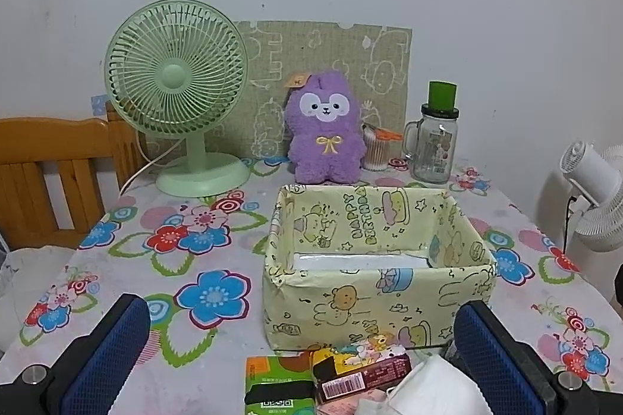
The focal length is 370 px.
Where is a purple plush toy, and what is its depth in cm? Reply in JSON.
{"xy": [327, 133], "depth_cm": 63.5}
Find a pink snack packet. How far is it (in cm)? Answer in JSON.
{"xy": [362, 378], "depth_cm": 24.4}
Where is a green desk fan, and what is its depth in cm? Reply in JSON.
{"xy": [180, 98], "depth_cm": 49.3}
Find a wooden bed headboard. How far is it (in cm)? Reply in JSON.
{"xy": [10, 170], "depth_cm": 70.7}
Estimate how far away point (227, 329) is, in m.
0.339
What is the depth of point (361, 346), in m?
0.277
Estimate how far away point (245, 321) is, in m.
0.351
